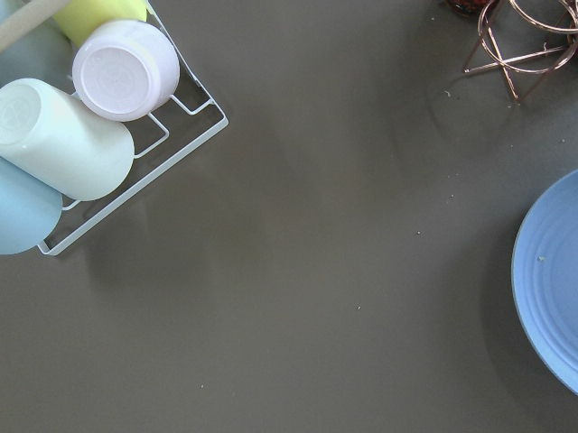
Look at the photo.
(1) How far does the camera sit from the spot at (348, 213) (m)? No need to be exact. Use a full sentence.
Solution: Relative to the camera, the spot at (348, 213) sits at a depth of 0.41 m.
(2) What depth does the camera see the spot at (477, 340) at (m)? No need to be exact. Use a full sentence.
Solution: The estimated depth of the spot at (477, 340) from the camera is 0.38 m.
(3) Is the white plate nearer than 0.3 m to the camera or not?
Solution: I can't spot any white plate.
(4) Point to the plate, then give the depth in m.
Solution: (552, 280), 0.38 m
